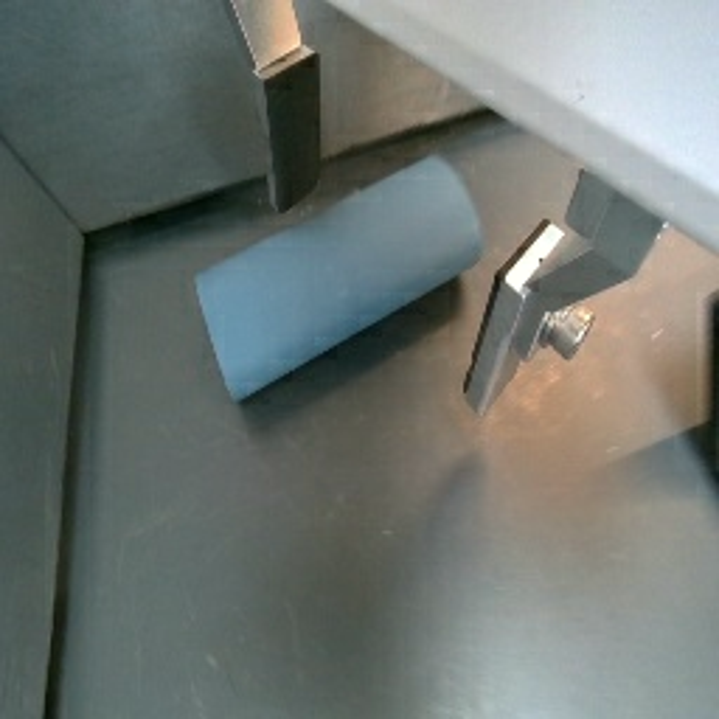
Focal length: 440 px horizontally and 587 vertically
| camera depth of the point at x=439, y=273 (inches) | 6.3 |
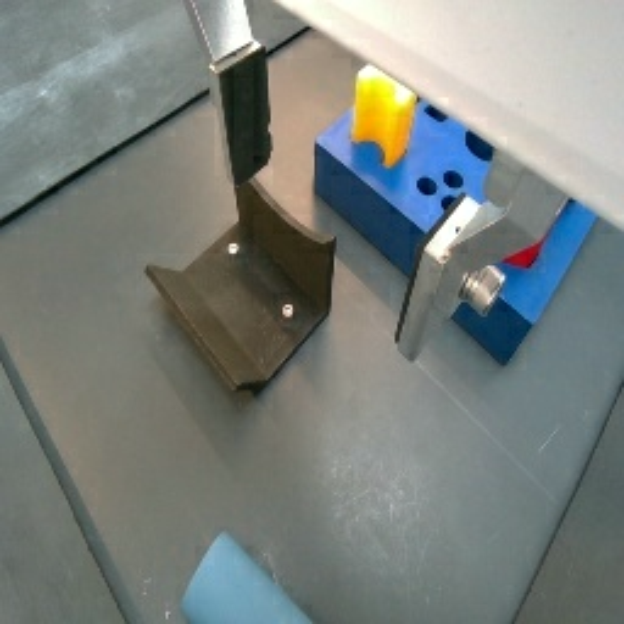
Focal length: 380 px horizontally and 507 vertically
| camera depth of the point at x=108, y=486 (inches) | 10.9 |
